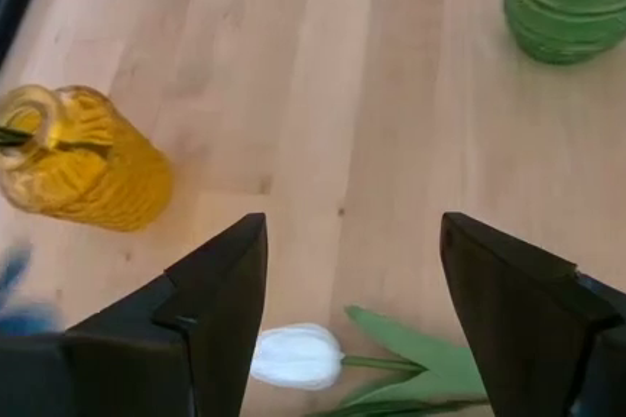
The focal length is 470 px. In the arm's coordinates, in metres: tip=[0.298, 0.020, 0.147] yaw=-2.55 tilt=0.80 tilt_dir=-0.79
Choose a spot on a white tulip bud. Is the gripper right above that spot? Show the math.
White tulip bud: at (297, 358)
Spot straight below the gripper: (387, 314)
Gap right in the picture ≈ -0.043 m
Gap up in the picture ≈ -0.021 m
Picture right, in the arm's axes = (cos(yaw), sin(yaw)) = (cos(-2.55), sin(-2.55)) = (-0.830, -0.558)
Picture up, in the arm's axes = (-sin(yaw), cos(yaw)) = (0.558, -0.830)
Move = gap right × picture right + gap up × picture up = -0.043 × (-0.830, -0.558) + (-0.021) × (0.558, -0.830) = (0.024, 0.041) m
New position = tip + move = (0.298, 0.020) + (0.024, 0.041) = (0.322, 0.061) m
Distance to move = √(0.024² + 0.041²) = 0.048 m
Lined up (within 0.02 m)? 0.048 ≥ 0.02, so no
